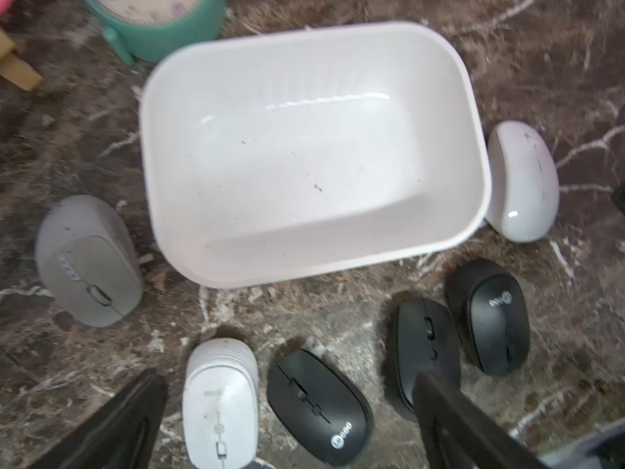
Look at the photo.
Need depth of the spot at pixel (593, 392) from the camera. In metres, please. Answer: About 0.278 metres
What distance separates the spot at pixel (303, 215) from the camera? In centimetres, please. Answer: About 24.4 centimetres
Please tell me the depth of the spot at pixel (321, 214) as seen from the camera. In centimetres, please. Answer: About 24.7 centimetres
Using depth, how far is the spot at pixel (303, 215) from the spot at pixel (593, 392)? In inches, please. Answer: About 12.6 inches
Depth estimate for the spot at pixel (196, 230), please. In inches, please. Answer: About 8.9 inches
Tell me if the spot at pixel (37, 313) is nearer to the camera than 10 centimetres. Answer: Nope
